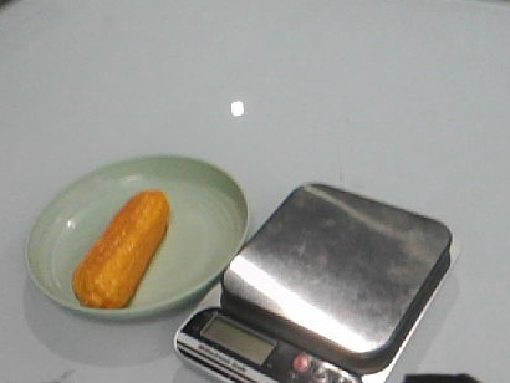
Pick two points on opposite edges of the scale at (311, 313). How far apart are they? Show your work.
Actual size ≈ 14.1 cm
Edges: (239, 251), (405, 344)
Apparent size = √((405 − 239)² + (344 − 251)²) = 190 px
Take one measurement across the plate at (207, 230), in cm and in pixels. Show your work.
Actual size ≈ 19.4 cm
Edges: (28, 271), (247, 203)
Apparent size = √((247 − 28)² + (271 − 203)²) = 229 px
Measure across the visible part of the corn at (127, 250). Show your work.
Actual size ≈ 4.4 cm
Edges: (100, 236), (148, 262)
Apparent size = √((148 − 100)² + (262 − 236)²) = 55 px
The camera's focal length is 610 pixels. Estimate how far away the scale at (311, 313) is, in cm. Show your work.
Distance = focal length × actual size / apparent size = 610 × 14.1 / 190 = 45.3 cm
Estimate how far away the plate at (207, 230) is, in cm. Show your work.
Distance = focal length × actual size / apparent size = 610 × 19.4 / 229 = 51.7 cm
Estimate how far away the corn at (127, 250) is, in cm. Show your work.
Distance = focal length × actual size / apparent size = 610 × 4.4 / 55 = 48.8 cm
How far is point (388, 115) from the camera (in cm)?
65.9
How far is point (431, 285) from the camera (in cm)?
43.9
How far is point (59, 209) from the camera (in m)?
0.57
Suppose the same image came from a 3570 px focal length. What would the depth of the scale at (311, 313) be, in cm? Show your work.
Distance = focal length × actual size / apparent size = 3570 × 14.1 / 190 = 264.9 cm
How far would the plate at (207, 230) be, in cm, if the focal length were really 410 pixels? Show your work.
Distance = focal length × actual size / apparent size = 410 × 19.4 / 229 = 34.7 cm
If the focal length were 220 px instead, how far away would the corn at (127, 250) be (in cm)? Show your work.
Distance = focal length × actual size / apparent size = 220 × 4.4 / 55 = 17.6 cm
